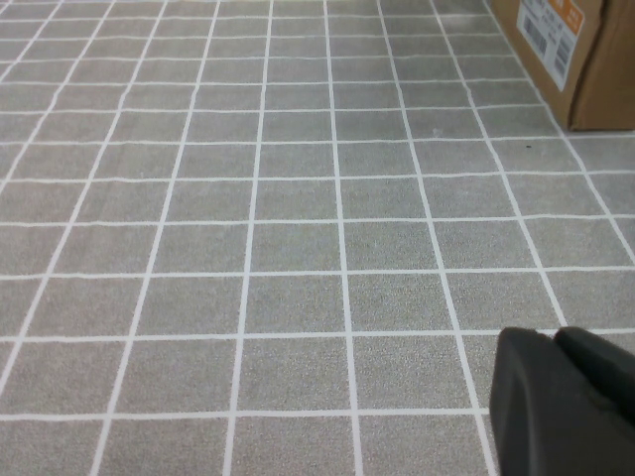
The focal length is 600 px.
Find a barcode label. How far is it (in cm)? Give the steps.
Location: (566, 47)
Opposite edges: (558, 72), (567, 39)
Span in the image = √((567 - 558)² + (72 - 39)²) = 34 px
Real span ≈ 2.1 cm
Depth = focal length × real span / span in the image = 600 × 2.1 / 34 = 37.1 cm
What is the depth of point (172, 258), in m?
0.310
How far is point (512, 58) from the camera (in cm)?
47.1
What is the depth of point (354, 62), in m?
0.470
